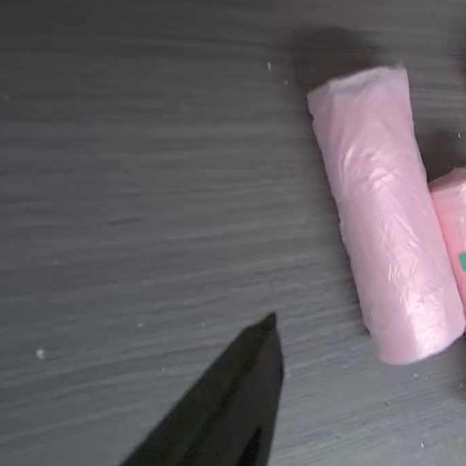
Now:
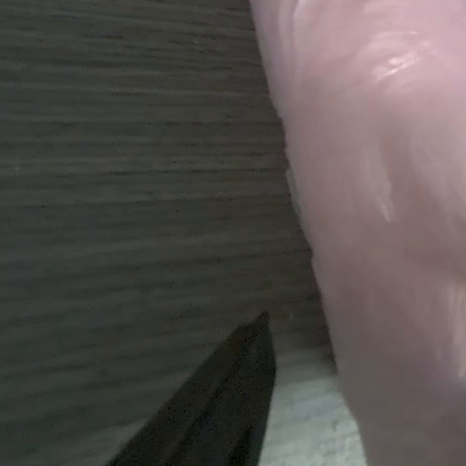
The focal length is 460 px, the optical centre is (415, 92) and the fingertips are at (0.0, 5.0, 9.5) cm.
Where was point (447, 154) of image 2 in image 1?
[404, 214]
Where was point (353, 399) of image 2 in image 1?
[367, 324]
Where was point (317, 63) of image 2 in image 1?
[352, 182]
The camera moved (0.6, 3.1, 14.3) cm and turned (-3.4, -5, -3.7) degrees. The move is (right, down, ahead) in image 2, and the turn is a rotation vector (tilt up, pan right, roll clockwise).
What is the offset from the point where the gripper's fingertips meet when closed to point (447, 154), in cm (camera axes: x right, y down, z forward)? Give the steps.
In image 1: (404, 214)
Lens distortion: small, but non-square pixels can throw off triangulation
Estimated depth ~ 9.4 cm
Right of the camera = (x - centre x) * depth / focal length = (447 - 415) * 9.4 / 460 = 0.7 cm
Down from the camera = (y - centre y) * depth / focal length = (154 - 92) * 9.4 / 460 = 1.3 cm
Offset = (right, down, depth) - fingertips = (0.7, 1.3, 9.4) - (0.0, 5.0, 9.5) = (0.7, -3.7, -0.1) cm
Between the fingers? no
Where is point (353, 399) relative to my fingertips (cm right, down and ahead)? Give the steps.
In image 1: (367, 324)
Lens distortion: small, but non-square pixels can throw off triangulation
Estimated depth ~ 9.9 cm
Right of the camera ~ -1.3 cm
Down from the camera ~ 6.2 cm
Offset = (right, down, depth) - fingertips = (-1.3, 6.2, 9.9) - (0.0, 5.0, 9.5) = (-1.3, 1.2, 0.4) cm
Between the fingers? maybe
